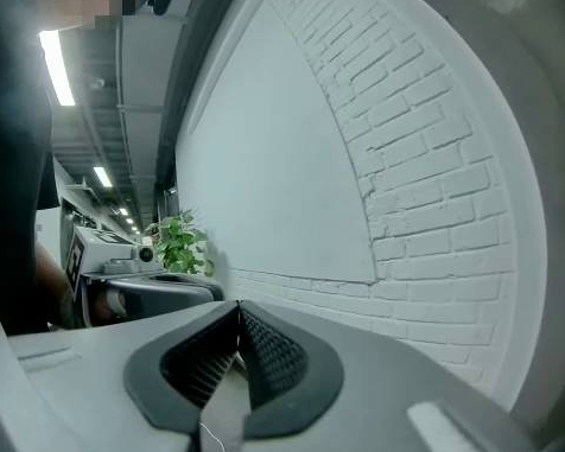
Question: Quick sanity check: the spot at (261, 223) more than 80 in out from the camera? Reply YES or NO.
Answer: NO.

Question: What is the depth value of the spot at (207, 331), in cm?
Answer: 7.1 cm.

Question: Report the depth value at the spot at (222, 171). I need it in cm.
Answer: 124.4 cm.

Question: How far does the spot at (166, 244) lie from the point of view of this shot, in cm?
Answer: 115.7 cm.

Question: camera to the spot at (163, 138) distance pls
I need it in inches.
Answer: 92.9 in.

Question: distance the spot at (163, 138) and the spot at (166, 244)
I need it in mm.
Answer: 2304 mm.

